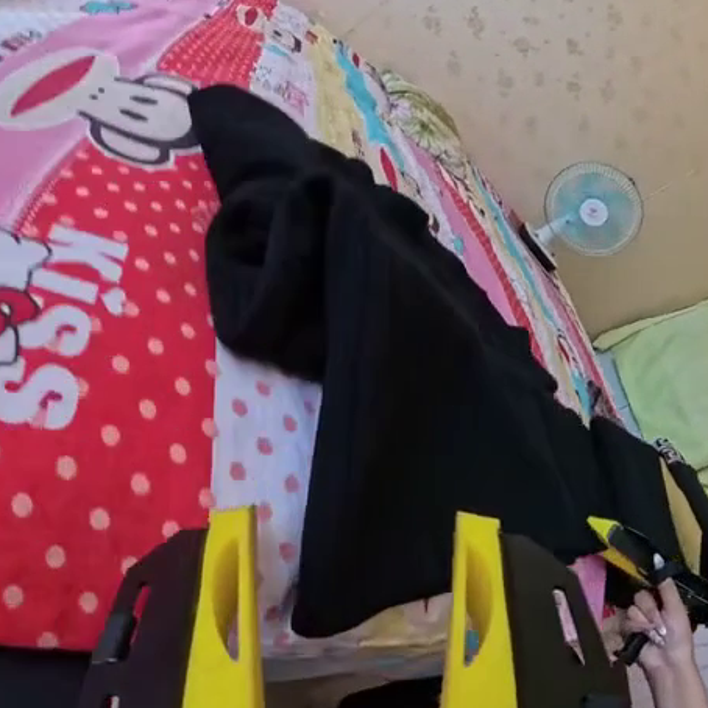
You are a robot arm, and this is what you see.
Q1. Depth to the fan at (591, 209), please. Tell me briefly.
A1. The camera is separated from the fan at (591, 209) by 1.559 m.

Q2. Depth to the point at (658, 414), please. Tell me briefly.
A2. The camera is separated from the point at (658, 414) by 2.038 m.

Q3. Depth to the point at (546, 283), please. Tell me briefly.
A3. The camera is separated from the point at (546, 283) by 1.480 m.

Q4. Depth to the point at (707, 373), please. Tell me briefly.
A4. The camera is separated from the point at (707, 373) by 1.978 m.

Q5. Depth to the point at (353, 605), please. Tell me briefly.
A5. The camera is separated from the point at (353, 605) by 0.191 m.

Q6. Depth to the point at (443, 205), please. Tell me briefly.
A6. The camera is separated from the point at (443, 205) by 0.924 m.

